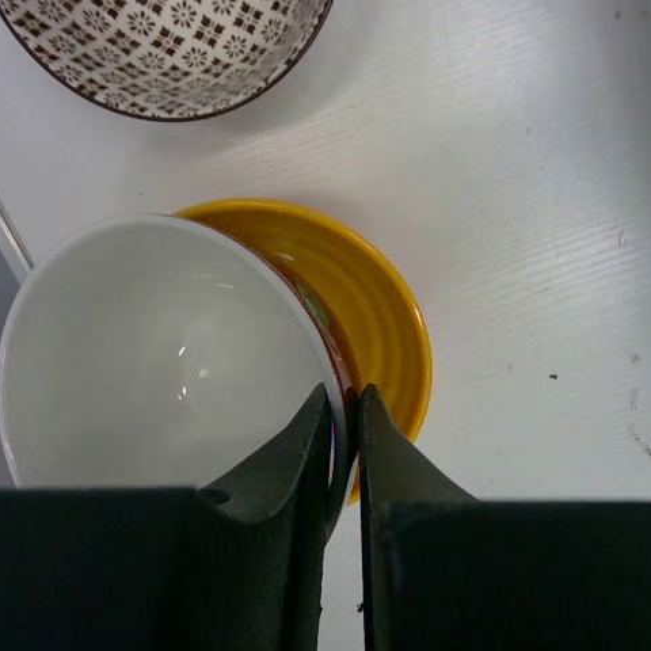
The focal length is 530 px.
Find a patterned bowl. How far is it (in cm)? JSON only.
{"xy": [167, 46], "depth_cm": 20.7}
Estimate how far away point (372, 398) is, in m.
0.126
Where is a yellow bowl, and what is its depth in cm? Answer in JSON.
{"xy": [384, 327], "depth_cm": 24.0}
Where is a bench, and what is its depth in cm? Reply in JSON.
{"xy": [581, 204], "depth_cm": 23.7}
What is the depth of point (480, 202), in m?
0.238
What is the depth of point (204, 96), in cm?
18.3
